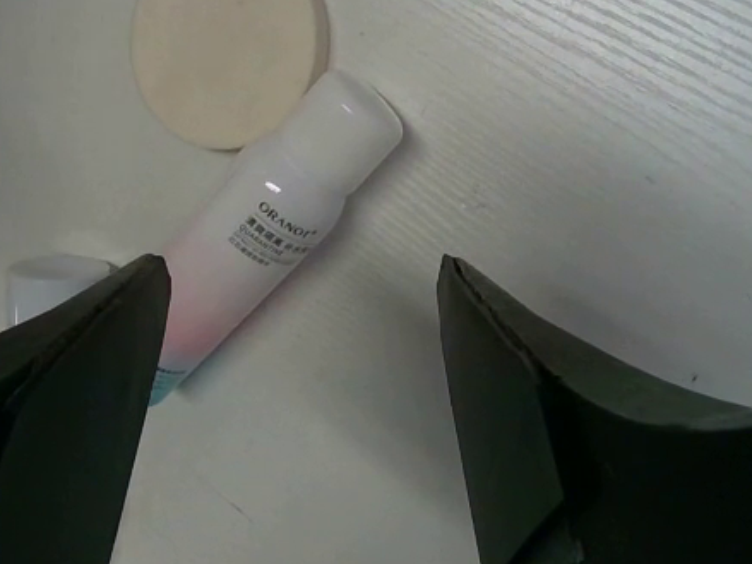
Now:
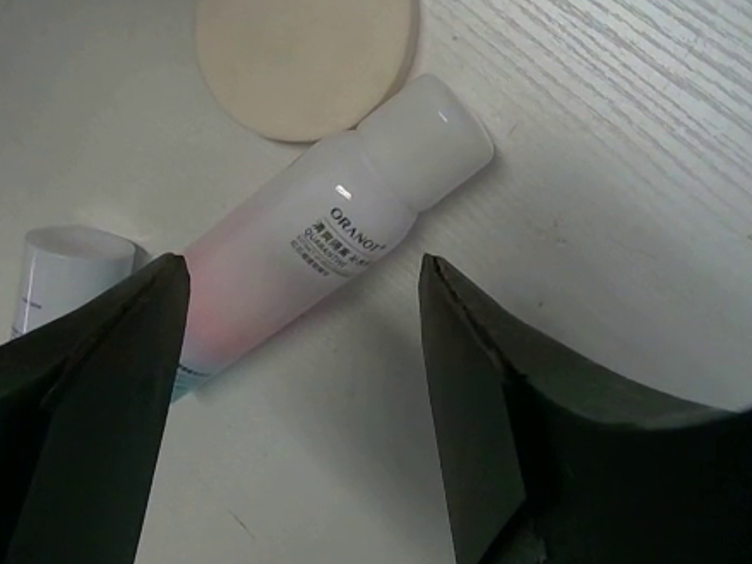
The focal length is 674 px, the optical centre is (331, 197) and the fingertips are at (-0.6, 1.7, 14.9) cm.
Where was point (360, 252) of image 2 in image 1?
[293, 240]
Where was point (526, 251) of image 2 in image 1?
[452, 219]
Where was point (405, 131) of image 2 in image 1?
[315, 125]
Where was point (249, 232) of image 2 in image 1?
[194, 235]
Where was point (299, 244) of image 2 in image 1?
[237, 239]
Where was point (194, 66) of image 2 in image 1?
[136, 92]
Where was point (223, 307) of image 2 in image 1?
[184, 307]
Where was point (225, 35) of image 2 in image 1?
[157, 60]
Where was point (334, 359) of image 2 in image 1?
[299, 344]
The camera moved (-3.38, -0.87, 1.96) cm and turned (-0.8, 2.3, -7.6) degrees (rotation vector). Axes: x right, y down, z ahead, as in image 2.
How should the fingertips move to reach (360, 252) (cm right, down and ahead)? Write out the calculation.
In image 1: (293, 240)
Lens distortion: small
Corrected for the turn = (293, 240) rotated by (0.8, -2.3, 7.6) degrees = (261, 223)
Shift in x = 261 - 360 = -99 px
Pixels from centre = 261 - 331 = -70 px
Depth = (focal length · move right - pixels from centre · move ahead) / shift = (674 · (-3.38) - (-70) · 1.96) / (-99) = (-2278.12 - (-137.2)) / (-99) = -2140.92 / (-99) = 21.6 cm
Right of the camera = (x - centre x) · depth / focal length = (360 - 331) · 21.6 / 674 = 0.9 cm
Down from the camera = (y - centre y) · depth / focal length = (252 - 197) · 21.6 / 674 = 1.8 cm
Offset = (right, down, depth) - fingertips = (0.9, 1.8, 21.6) - (-0.6, 1.7, 14.9) = (1.5, 0.1, 6.7) cm
Between the fingers? no
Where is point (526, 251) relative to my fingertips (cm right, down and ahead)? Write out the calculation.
In image 1: (452, 219)
Lens distortion: small
Corrected for the turn = (452, 219) rotated by (0.8, -2.3, 7.6) degrees = (421, 223)
Shift in x = 421 - 526 = -105 px
Pixels from centre = 421 - 331 = 90 px
Depth = (focal length · move right - pixels from centre · move ahead) / shift = (674 · (-3.38) - 90 · 1.96) / (-105) = (-2278.12 - 176.4) / (-105) = -2454.52 / (-105) = 23.4 cm
Right of the camera = (x - centre x) · depth / focal length = (526 - 331) · 23.4 / 674 = 6.8 cm
Down from the camera = (y - centre y) · depth / focal length = (251 - 197) · 23.4 / 674 = 1.9 cm
Offset = (right, down, depth) - fingertips = (6.8, 1.9, 23.4) - (-0.6, 1.7, 14.9) = (7.4, 0.2, 8.5) cm
Between the fingers? no
